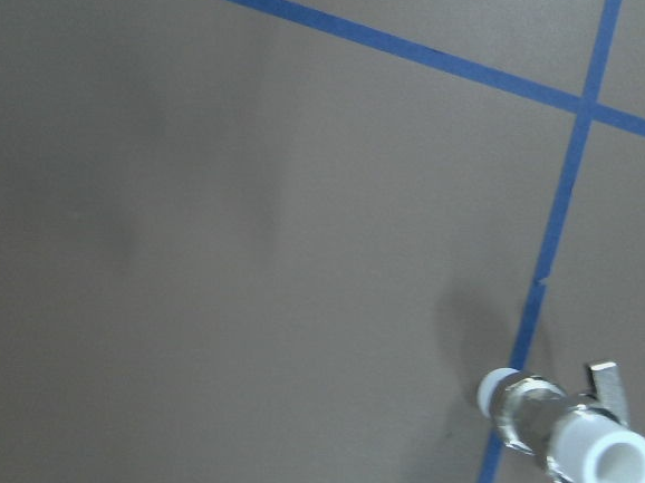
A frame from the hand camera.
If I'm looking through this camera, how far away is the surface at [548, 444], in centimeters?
Its depth is about 23.3 centimeters.
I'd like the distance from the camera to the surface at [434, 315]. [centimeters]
Estimated at 30.2 centimeters.
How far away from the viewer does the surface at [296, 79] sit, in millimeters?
Somewhere near 286 millimeters.
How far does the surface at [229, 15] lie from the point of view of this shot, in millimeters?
The depth is 280 millimeters.
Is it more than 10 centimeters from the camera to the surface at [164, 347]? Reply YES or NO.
YES
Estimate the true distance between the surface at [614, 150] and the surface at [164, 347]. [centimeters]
About 28.5 centimeters, straight-line.
